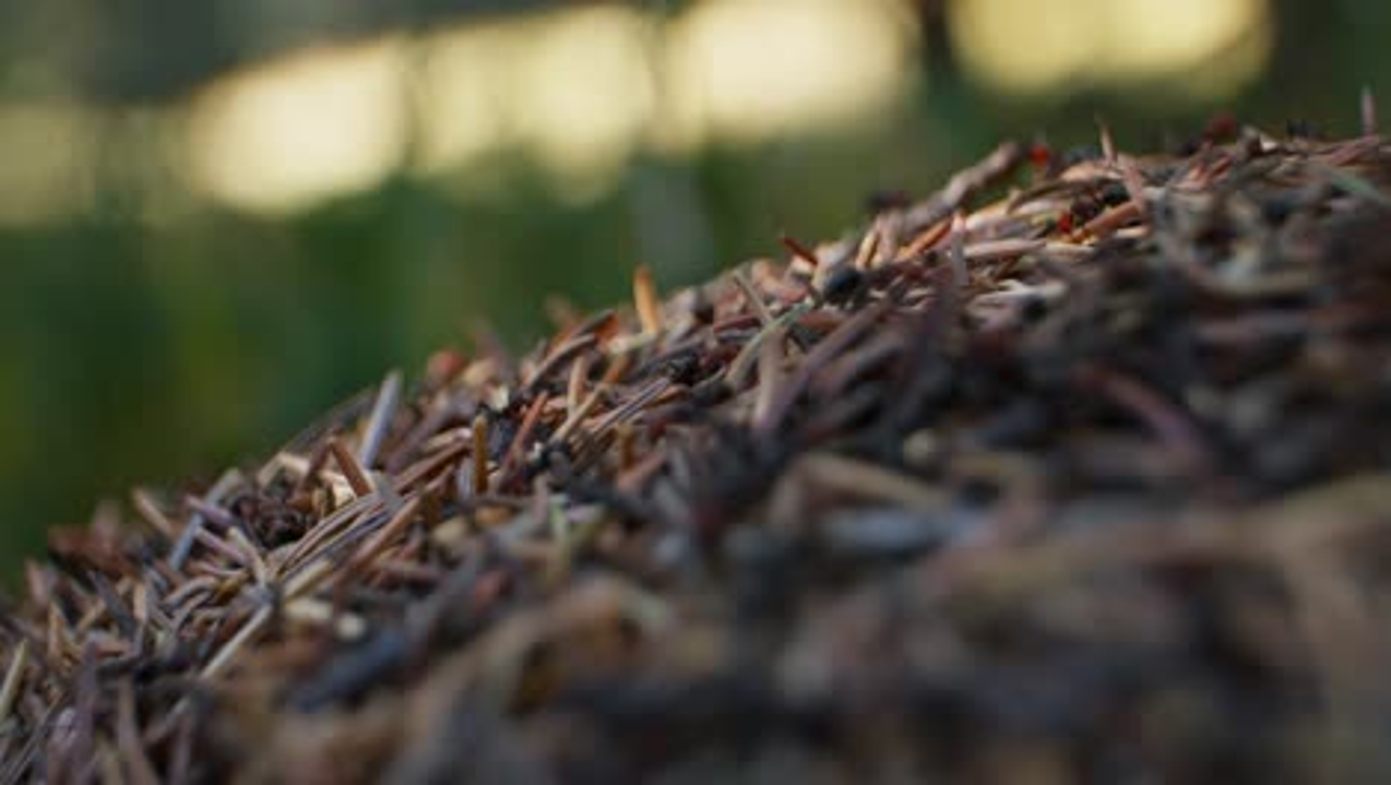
(1) how far away is the small stick seen at <378, 420> from the camera in this shot
[centimetres] Tell me briefly.
Solution: 31.2 cm or so.
